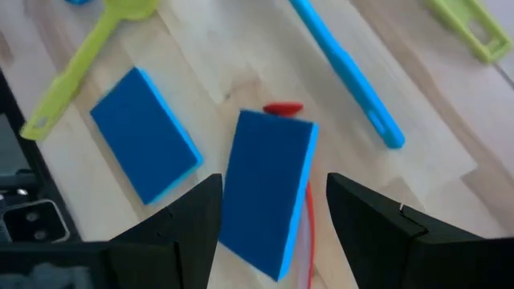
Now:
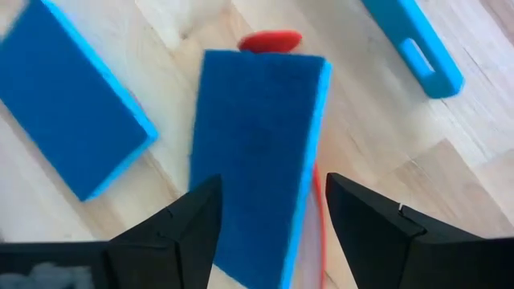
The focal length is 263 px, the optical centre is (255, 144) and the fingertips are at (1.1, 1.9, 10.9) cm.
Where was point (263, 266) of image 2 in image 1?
[269, 251]
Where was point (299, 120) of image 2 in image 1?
[296, 158]
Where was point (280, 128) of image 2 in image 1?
[285, 163]
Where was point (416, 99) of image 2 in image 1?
[379, 148]
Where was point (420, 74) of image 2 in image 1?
[380, 132]
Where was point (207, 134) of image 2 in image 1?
[239, 163]
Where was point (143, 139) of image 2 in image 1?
[193, 162]
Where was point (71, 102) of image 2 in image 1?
[148, 136]
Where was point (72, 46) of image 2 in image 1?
[154, 101]
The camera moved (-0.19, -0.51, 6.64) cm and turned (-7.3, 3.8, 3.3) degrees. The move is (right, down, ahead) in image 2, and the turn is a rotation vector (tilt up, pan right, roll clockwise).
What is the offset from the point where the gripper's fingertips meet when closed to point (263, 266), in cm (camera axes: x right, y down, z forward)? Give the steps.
Match in image 1: (269, 251)
Lens distortion: small
Corrected for the turn = (269, 251) rotated by (7.3, -3.8, -3.3) degrees = (256, 213)
Parallax in y = 213 - 266 = -53 px
Pixels from centre = 213 - 144 = 69 px
Depth = (focal length × move down - pixels from centre × move ahead) / parallax = (263 × (-0.51) - 69 × 6.64) / (-53) = (-134.13 - 458.16) / (-53) = -592.29 / (-53) = 11.2 cm
Right of the camera = (x - centre x) × depth / focal length = (263 - 255) × 11.2 / 263 = 0.3 cm
Down from the camera = (y - centre y) × depth / focal length = (266 - 144) × 11.2 / 263 = 5.2 cm
Offset = (right, down, depth) - fingertips = (0.3, 5.2, 11.2) - (1.1, 1.9, 10.9) = (-0.8, 3.3, 0.3) cm
If I closed now, would that point be between the fingertips? no
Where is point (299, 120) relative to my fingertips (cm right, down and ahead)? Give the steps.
Match in image 1: (296, 158)
Lens distortion: small
Corrected for the turn = (296, 158) rotated by (7.3, -3.8, -3.3) degrees = (278, 123)
Parallax in x = 278 - 299 = -21 px
Pixels from centre = 278 - 255 = 23 px
Depth = (focal length × move right - pixels from centre × move ahead) / parallax = (263 × (-0.19) - 23 × 6.64) / (-21) = (-49.97 - 152.72) / (-21) = -202.69 / (-21) = 9.7 cm
Right of the camera = (x - centre x) × depth / focal length = (299 - 255) × 9.7 / 263 = 1.6 cm
Down from the camera = (y - centre y) × depth / focal length = (120 - 144) × 9.7 / 263 = -0.9 cm
Offset = (right, down, depth) - fingertips = (1.6, -0.9, 9.7) - (1.1, 1.9, 10.9) = (0.5, -2.8, -1.2) cm
If I closed now, would that point be between the fingertips? no
